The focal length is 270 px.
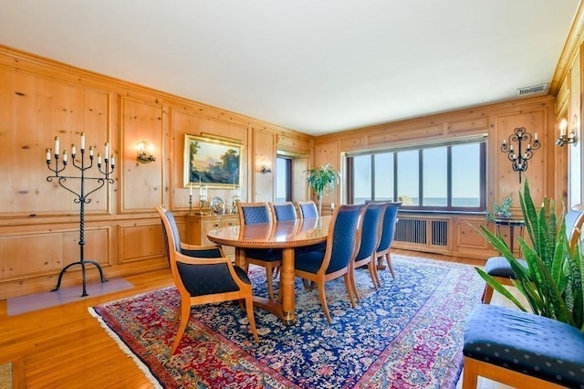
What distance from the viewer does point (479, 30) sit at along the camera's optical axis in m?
2.47

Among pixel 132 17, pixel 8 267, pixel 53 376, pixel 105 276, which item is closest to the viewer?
pixel 53 376

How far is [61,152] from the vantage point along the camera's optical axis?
319 centimetres

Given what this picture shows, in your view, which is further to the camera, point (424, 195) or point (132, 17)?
point (424, 195)

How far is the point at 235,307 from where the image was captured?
2.57 meters

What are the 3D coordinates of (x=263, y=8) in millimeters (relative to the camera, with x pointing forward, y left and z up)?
(2189, 232, 1502)

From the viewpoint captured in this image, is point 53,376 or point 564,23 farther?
point 564,23

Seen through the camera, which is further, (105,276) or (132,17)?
(105,276)

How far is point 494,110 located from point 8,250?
6.84 m

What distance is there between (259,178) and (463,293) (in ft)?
12.8

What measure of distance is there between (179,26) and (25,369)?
109 inches

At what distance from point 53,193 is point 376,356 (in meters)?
3.76

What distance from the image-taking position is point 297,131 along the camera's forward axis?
6.34 m

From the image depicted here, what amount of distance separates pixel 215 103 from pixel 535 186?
17.1ft

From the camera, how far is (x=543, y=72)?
336 cm

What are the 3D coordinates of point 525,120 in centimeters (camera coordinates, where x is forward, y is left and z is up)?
(426, -367, 117)

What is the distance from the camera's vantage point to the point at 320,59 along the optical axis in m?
3.01

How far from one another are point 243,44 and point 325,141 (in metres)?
4.21

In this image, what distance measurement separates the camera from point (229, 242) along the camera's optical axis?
83.0 inches

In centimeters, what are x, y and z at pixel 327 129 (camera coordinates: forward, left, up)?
(618, -80, 149)

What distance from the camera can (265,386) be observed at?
4.90ft

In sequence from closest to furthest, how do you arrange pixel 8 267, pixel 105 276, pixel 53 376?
1. pixel 53 376
2. pixel 8 267
3. pixel 105 276

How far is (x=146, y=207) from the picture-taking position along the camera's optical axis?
3.92 m
